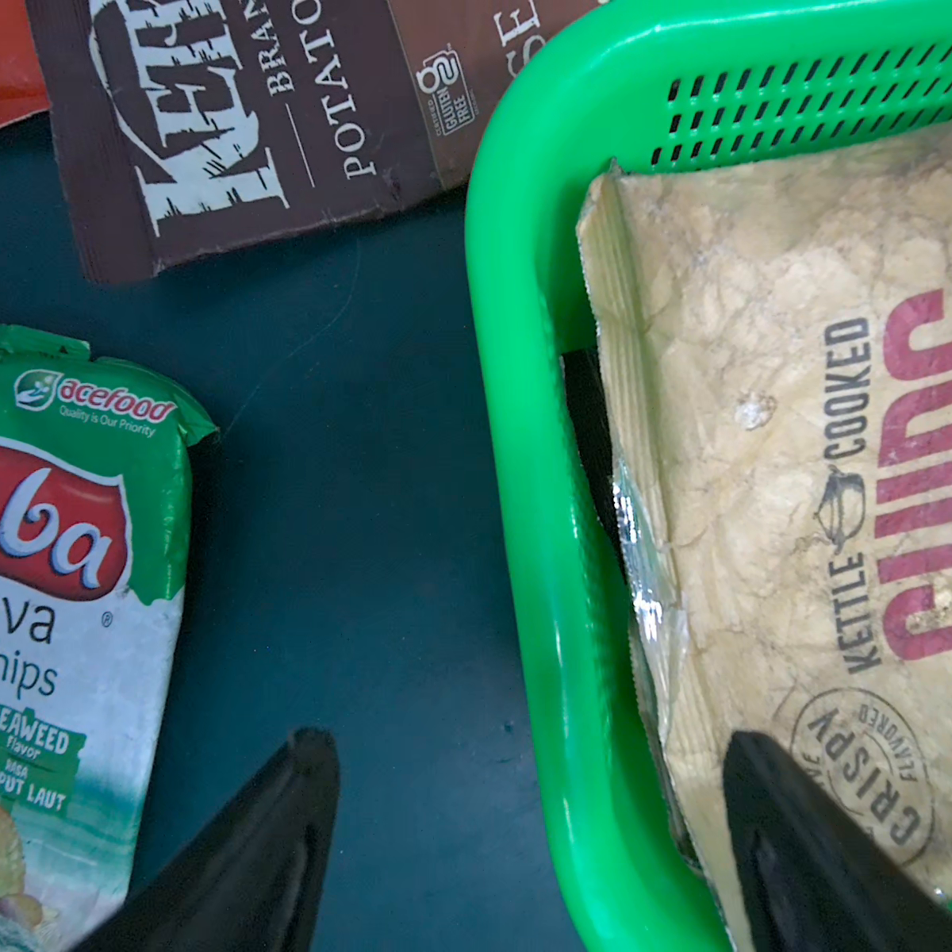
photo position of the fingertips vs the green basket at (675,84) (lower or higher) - lower
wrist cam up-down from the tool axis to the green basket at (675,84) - up: 111 mm
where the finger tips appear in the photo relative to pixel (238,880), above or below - above
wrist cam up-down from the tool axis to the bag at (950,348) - up: 46 mm
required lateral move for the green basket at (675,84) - right
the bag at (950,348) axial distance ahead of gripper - 87 mm
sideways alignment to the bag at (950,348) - right: 120 mm
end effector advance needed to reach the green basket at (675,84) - 131 mm
